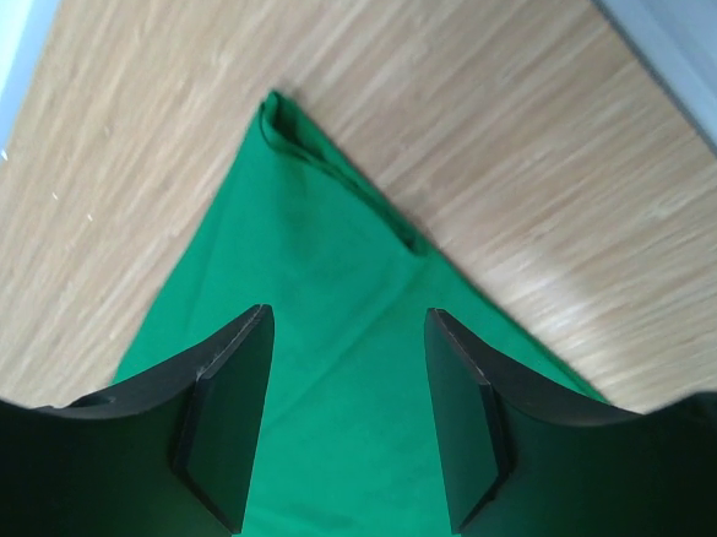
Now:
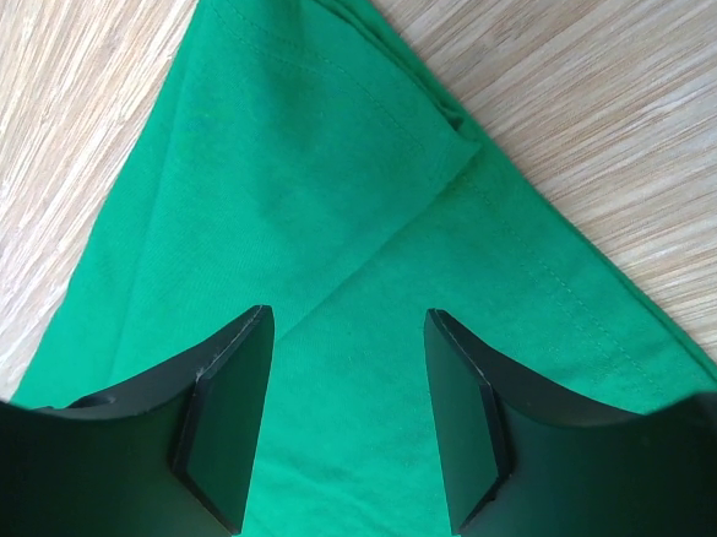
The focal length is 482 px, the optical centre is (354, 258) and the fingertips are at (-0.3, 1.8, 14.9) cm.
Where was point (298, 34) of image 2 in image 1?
[301, 185]
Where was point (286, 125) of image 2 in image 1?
[294, 244]
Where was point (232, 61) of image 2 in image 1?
[257, 202]
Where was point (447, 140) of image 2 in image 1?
[406, 253]
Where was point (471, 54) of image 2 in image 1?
[418, 195]
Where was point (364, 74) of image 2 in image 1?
[347, 210]
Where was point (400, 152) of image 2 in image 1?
[375, 261]
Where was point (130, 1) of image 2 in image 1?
[182, 157]
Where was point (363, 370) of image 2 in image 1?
[361, 426]
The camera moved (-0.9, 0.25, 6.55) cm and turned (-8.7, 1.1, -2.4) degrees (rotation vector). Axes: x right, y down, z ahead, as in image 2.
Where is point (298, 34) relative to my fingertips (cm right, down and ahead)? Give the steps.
Same point in image 1: (301, 185)
Lens distortion: small
With the camera's turn undone = (301, 185) rotated by (8.7, -1.1, 2.4) degrees = (294, 105)
Disparity in y = 105 - 34 = 71 px
Pixels from centre = 105 - 258 = -153 px
Depth = (focal length * move down - pixels from centre * move ahead) / disparity = (482 * 0.25 - (-153) * 6.55) / 71 = (120.5 - (-1002.15)) / 71 = 1122.65 / 71 = 15.8 cm
Right of the camera = (x - centre x) * depth / focal length = (298 - 354) * 15.8 / 482 = -1.8 cm
Down from the camera = (y - centre y) * depth / focal length = (34 - 258) * 15.8 / 482 = -7.3 cm
Offset = (right, down, depth) - fingertips = (-1.8, -7.3, 15.8) - (-0.3, 1.8, 14.9) = (-1.5, -9.1, 0.9) cm
If I closed now, would that point be between the fingertips? no
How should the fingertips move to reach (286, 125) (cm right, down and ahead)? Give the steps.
Same point in image 1: (294, 244)
Lens distortion: small
With the camera's turn undone = (294, 244) rotated by (8.7, -1.1, 2.4) degrees = (286, 167)
Disparity in y = 167 - 125 = 42 px
Pixels from centre = 167 - 258 = -91 px
Depth = (focal length * move down - pixels from centre * move ahead) / disparity = (482 * 0.25 - (-91) * 6.55) / 42 = (120.5 - (-596.05)) / 42 = 716.55 / 42 = 17.1 cm
Right of the camera = (x - centre x) * depth / focal length = (286 - 354) * 17.1 / 482 = -2.4 cm
Down from the camera = (y - centre y) * depth / focal length = (125 - 258) * 17.1 / 482 = -4.7 cm
Offset = (right, down, depth) - fingertips = (-2.4, -4.7, 17.1) - (-0.3, 1.8, 14.9) = (-2.1, -6.5, 2.2) cm
If I closed now, would that point be between the fingertips? no
